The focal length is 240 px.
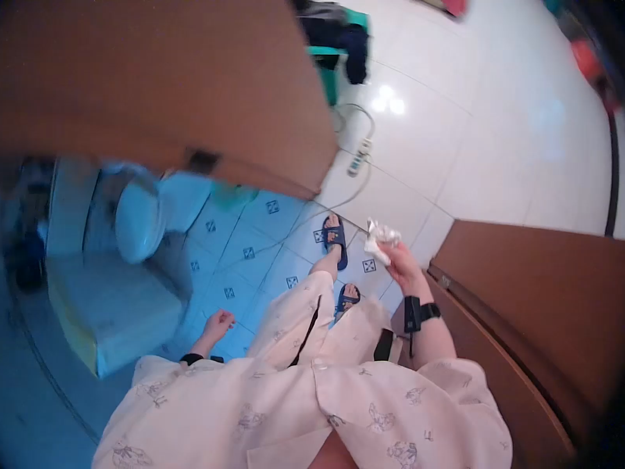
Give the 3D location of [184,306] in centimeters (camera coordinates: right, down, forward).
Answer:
(-82.0, 47.9, 135.4)

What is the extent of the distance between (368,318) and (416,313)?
0.283 meters

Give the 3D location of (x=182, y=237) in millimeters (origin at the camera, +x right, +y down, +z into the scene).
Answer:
(-825, 21, 1373)

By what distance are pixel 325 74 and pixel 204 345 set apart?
1.129 m

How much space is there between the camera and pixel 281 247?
126.6cm

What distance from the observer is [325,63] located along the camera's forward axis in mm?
822

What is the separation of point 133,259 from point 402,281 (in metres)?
1.503

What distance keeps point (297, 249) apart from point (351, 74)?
87.3 centimetres

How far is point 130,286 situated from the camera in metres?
1.370

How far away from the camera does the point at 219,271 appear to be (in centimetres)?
133.3

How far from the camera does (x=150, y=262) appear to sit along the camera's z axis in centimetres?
140.3

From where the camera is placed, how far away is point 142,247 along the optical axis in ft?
3.659

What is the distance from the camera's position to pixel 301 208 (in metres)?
1.219

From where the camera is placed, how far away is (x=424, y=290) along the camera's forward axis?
46.7 cm

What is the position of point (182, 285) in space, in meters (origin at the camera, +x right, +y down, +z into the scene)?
(-0.854, 0.343, 1.397)

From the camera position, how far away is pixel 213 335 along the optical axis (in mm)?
510
